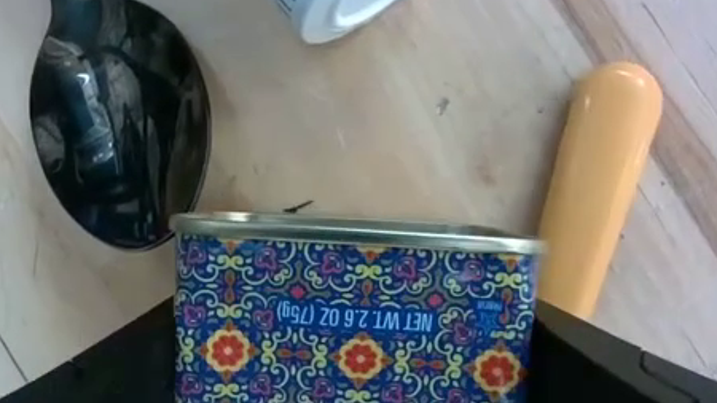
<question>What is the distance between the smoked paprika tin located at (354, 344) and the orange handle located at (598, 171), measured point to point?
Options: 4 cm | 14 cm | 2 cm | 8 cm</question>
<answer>8 cm</answer>
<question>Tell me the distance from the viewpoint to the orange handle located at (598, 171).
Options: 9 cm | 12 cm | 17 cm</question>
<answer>12 cm</answer>
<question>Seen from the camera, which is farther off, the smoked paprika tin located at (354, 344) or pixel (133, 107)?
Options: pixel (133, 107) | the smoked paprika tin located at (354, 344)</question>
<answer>pixel (133, 107)</answer>
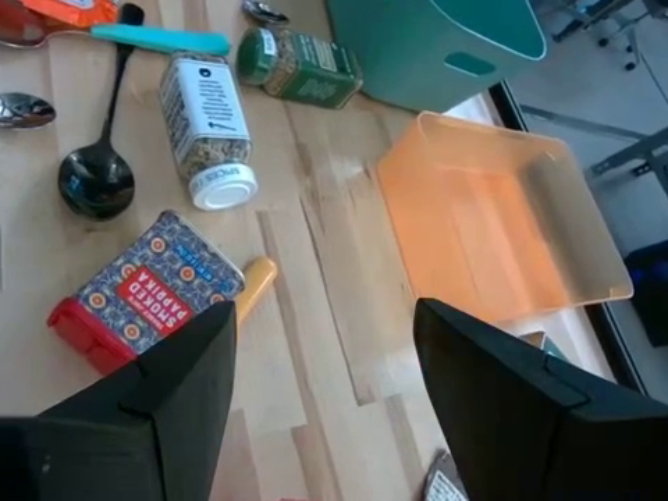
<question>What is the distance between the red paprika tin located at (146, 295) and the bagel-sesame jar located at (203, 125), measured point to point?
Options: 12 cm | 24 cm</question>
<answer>12 cm</answer>
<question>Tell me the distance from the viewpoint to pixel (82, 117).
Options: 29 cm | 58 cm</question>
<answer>29 cm</answer>
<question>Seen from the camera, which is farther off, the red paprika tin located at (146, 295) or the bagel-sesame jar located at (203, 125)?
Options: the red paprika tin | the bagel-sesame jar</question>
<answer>the bagel-sesame jar</answer>
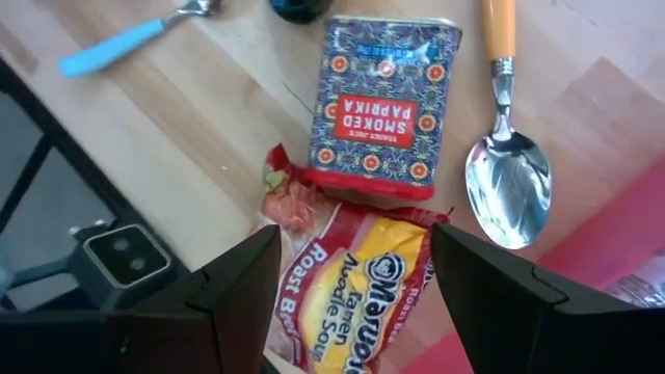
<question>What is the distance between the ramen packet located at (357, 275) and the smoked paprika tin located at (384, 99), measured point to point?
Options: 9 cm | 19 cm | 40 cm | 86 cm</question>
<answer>9 cm</answer>
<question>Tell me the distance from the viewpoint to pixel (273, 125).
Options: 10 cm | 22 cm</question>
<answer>22 cm</answer>
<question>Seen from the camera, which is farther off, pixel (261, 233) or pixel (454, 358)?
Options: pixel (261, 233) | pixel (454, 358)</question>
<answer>pixel (454, 358)</answer>
